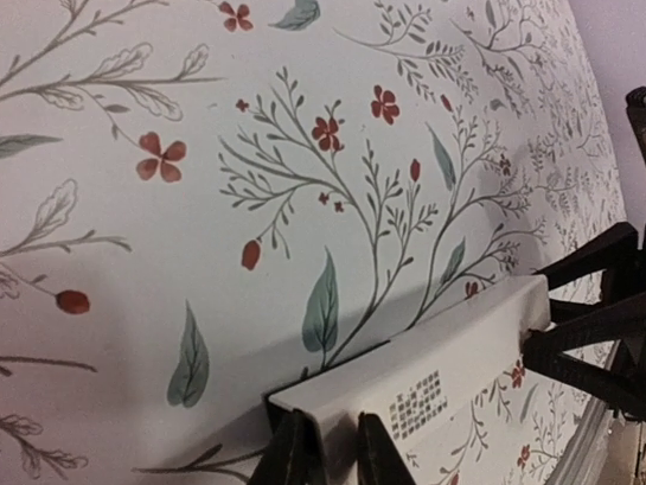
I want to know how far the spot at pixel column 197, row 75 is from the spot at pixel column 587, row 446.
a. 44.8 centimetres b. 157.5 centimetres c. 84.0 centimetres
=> a. 44.8 centimetres
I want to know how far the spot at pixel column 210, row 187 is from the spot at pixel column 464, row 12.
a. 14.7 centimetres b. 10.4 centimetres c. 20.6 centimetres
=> c. 20.6 centimetres
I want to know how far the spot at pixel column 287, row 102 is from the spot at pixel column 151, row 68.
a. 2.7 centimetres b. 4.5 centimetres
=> b. 4.5 centimetres
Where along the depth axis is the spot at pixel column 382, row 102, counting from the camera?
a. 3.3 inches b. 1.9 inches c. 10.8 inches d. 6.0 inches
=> d. 6.0 inches
